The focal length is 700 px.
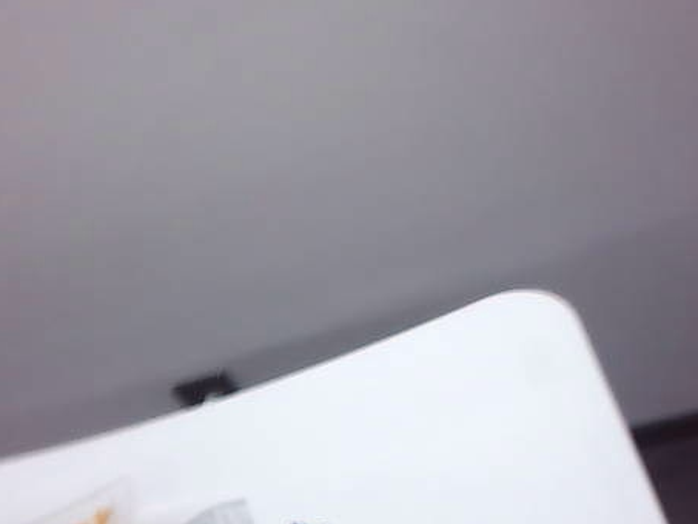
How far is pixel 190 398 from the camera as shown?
106.3 centimetres

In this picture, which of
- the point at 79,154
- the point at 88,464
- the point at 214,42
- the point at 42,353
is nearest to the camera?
the point at 88,464

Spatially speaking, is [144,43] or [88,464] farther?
[144,43]

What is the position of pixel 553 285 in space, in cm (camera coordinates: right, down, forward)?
(27.6, 3.2, 93.4)

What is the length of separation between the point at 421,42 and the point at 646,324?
1.757 feet

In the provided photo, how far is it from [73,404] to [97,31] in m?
0.597

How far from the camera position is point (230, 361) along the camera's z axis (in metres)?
1.019

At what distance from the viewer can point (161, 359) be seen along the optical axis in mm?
1017

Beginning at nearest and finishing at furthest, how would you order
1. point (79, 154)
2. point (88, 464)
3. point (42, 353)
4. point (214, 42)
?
point (88, 464), point (214, 42), point (79, 154), point (42, 353)

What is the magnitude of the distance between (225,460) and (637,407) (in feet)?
2.657

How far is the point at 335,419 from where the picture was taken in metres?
0.499

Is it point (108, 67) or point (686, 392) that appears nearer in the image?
point (108, 67)

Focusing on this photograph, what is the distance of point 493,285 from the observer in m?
0.933

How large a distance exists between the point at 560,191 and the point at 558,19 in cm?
21.2

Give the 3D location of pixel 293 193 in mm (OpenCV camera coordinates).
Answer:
(-66, -82, 838)

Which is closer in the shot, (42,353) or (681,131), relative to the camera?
(681,131)

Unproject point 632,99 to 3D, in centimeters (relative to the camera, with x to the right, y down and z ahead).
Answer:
(31.2, -17.9, 76.3)

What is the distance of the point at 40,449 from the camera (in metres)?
1.147

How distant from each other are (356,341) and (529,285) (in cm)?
25.3

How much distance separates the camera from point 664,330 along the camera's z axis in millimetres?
992

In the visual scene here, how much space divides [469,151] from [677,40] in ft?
0.791

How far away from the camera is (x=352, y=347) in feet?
3.287

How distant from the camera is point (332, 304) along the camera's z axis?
950 millimetres
